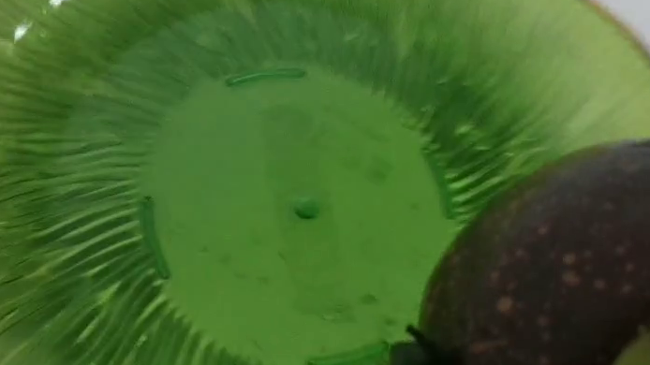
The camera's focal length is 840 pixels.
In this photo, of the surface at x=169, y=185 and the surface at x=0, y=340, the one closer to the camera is the surface at x=0, y=340.
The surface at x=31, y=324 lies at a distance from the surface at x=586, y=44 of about 8 inches.
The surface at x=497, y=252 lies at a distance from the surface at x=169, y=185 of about 7 inches.
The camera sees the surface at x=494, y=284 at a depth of 4 inches.
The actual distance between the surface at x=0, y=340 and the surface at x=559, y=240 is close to 7 inches.
